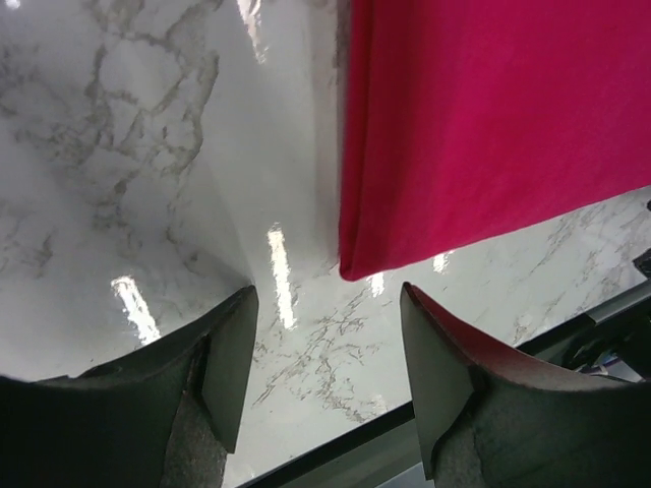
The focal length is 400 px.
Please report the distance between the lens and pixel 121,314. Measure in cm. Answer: ~13.2 cm
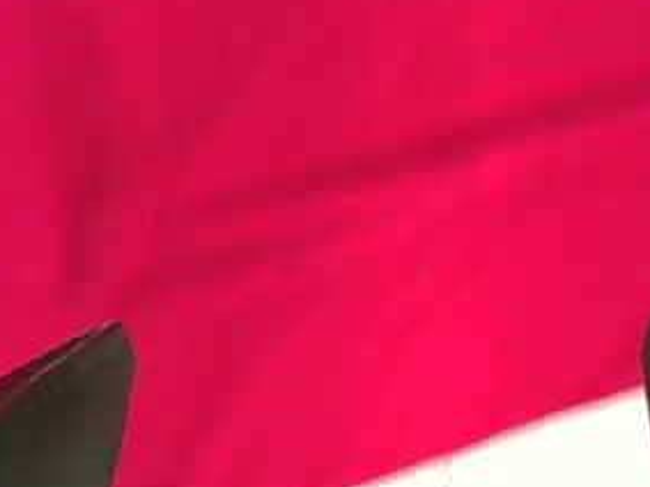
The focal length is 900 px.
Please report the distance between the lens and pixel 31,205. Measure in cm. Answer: ~32.6 cm
